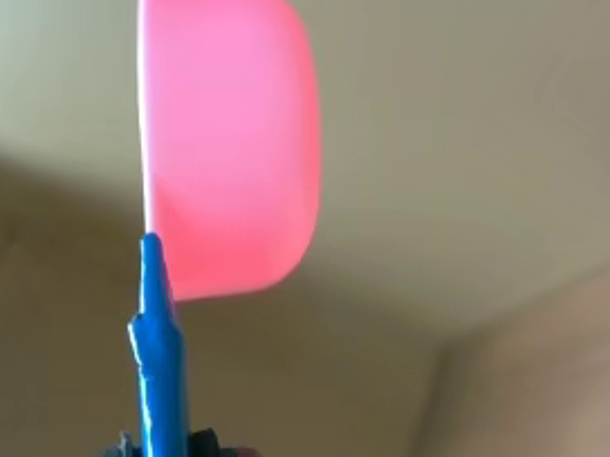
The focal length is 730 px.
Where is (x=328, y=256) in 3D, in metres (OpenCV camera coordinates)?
(0.026, 0.036, 0.954)

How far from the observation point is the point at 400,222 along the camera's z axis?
82.7 centimetres

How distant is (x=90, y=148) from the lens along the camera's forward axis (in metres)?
0.878

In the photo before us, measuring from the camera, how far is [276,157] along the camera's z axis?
0.427ft

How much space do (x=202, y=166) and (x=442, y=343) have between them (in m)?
0.956

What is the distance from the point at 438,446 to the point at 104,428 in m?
0.414

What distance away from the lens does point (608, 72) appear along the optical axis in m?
0.559

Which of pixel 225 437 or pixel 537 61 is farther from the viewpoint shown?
pixel 225 437

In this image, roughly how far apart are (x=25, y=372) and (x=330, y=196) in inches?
17.44

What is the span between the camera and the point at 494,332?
93.4cm

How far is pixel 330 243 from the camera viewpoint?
3.025ft

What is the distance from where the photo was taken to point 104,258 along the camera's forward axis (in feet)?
3.129

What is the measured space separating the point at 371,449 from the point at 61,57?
62.1 centimetres

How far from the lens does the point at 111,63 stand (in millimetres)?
718

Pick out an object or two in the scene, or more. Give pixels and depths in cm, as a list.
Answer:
- pink scoop [234,128]: 12.7 cm

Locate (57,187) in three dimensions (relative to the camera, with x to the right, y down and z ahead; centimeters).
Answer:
(-34.4, -5.8, 96.8)

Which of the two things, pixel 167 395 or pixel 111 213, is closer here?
pixel 167 395

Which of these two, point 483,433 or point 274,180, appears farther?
point 483,433
